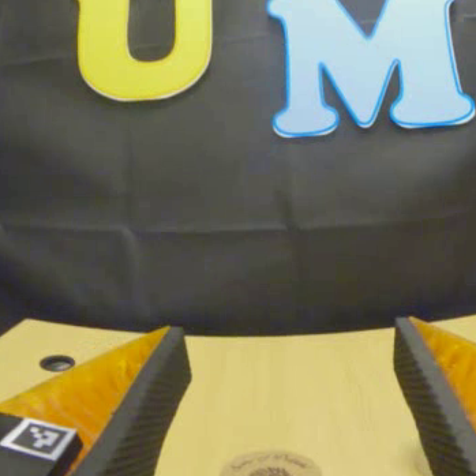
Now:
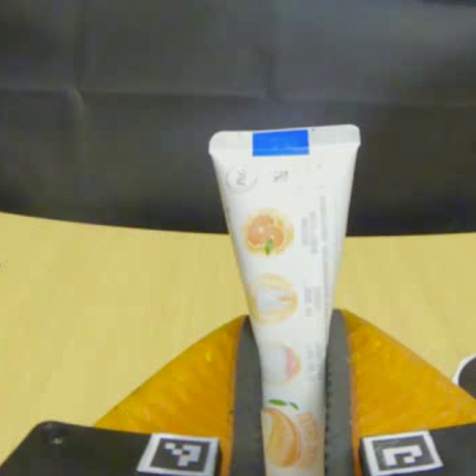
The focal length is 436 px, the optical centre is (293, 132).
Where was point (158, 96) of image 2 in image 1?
[198, 230]
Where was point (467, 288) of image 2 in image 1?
hidden
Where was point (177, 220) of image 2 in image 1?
[222, 328]
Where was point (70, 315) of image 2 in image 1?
hidden
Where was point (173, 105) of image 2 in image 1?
[212, 239]
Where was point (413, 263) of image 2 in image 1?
hidden
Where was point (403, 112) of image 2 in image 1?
[400, 227]
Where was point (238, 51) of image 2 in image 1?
[259, 190]
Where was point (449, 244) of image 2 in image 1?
[455, 328]
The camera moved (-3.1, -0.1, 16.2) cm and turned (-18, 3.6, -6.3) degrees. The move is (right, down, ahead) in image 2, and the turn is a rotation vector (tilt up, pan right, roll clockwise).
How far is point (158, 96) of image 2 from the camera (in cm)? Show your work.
Match in image 1: (198, 230)
Lens distortion: too large to triangulate
Estimated depth ~ 69.7 cm
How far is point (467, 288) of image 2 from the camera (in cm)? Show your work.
Match in image 1: hidden, so can't triangulate
Estimated depth ~ 52.2 cm
